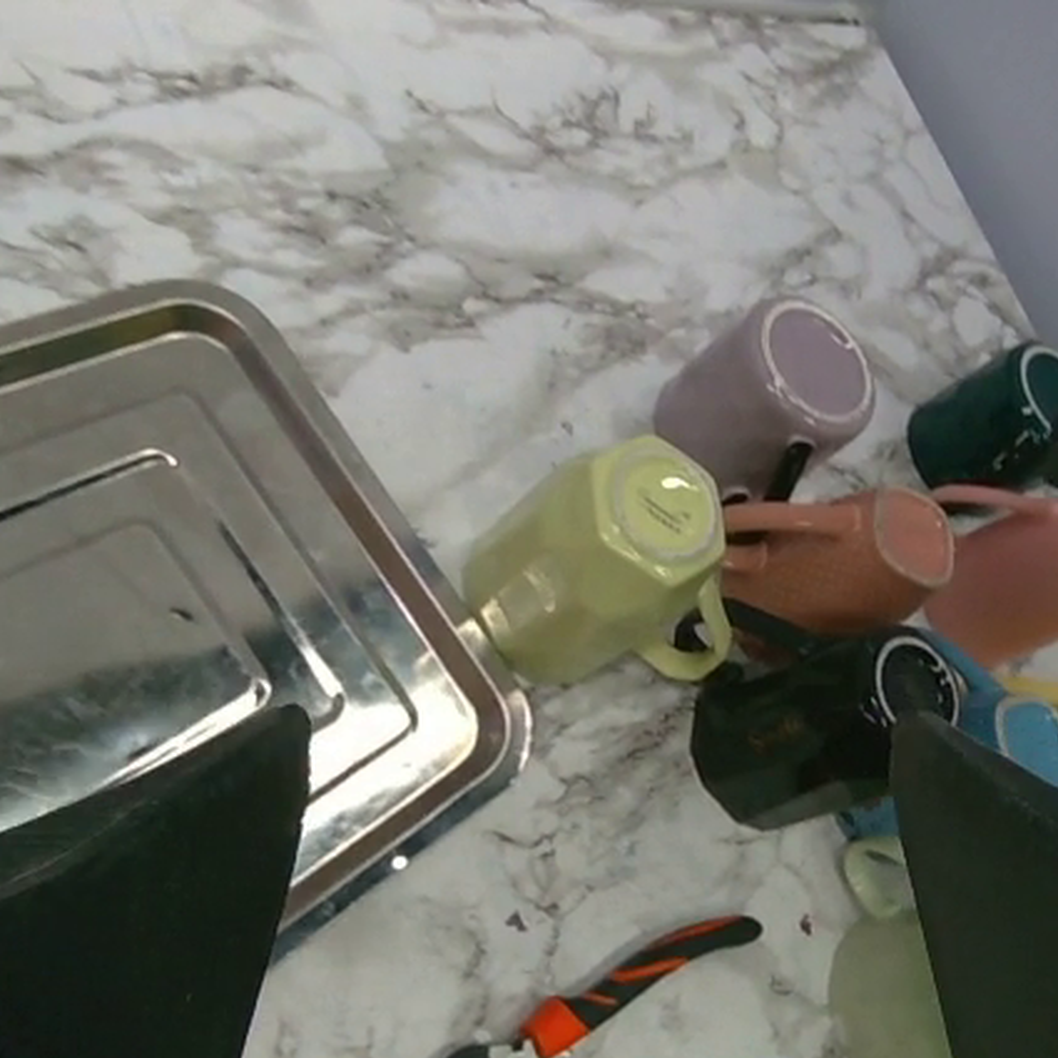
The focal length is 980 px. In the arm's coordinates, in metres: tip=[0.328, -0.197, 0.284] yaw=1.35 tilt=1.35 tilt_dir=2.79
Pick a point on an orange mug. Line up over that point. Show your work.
Orange mug: pixel (847, 566)
Spot straight below the gripper: (272, 928)
Gap right in the picture ≈ 0.216 m
Gap up in the picture ≈ 0.165 m
Picture right, in the arm's axes = (cos(yaw), sin(yaw)) = (cos(1.35), sin(1.35)) = (0.219, 0.976)
Picture up, in the arm's axes = (-sin(yaw), cos(yaw)) = (-0.976, 0.219)
Move = gap right × picture right + gap up × picture up = 0.216 × (0.219, 0.976) + 0.165 × (-0.976, 0.219) = (-0.114, 0.247) m
New position = tip + move = (0.328, -0.197) + (-0.114, 0.247) = (0.214, 0.050) m
Distance to move = √((-0.114)² + 0.247²) = 0.272 m
Lined up before the move (within 0.02 m)? 0.272 ≥ 0.02, so no
